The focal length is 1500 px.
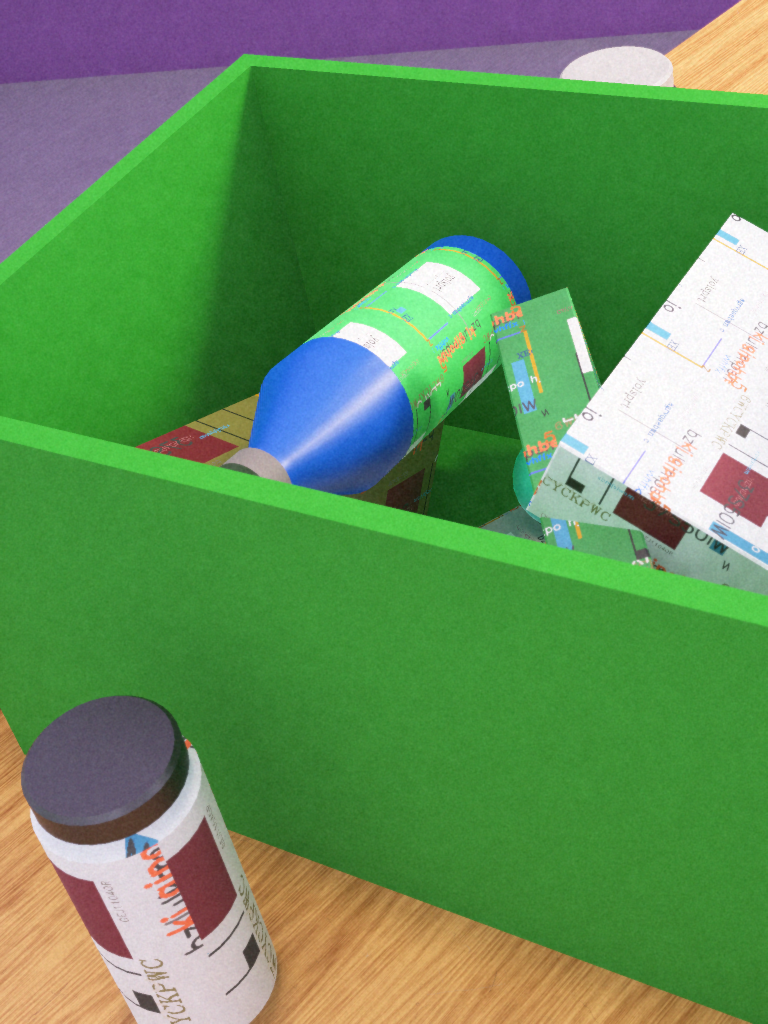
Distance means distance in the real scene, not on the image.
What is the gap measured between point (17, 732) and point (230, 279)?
0.836 feet

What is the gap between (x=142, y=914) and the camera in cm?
53.2

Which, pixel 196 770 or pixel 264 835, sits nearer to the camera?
pixel 196 770

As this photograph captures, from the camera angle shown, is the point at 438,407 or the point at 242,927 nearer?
the point at 242,927

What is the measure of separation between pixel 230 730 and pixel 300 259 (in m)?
0.319

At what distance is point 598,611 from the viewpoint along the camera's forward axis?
1.480ft

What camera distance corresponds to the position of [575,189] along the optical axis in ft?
2.339

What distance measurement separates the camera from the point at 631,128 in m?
0.676

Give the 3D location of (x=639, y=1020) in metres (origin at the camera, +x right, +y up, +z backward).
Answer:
(0.098, -0.195, -0.575)

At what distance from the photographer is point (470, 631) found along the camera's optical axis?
48.9 cm

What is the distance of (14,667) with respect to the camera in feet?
2.214

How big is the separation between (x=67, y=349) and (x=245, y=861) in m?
0.244

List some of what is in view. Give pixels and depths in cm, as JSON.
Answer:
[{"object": "bottle", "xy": [383, 371], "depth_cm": 62.6}]

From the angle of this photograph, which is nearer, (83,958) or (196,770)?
(196,770)

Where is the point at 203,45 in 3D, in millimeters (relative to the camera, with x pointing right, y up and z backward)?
(-409, 1058, -3396)

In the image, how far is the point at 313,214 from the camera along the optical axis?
0.807 meters

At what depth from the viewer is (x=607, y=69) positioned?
92.7cm

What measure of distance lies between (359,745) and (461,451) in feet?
1.000
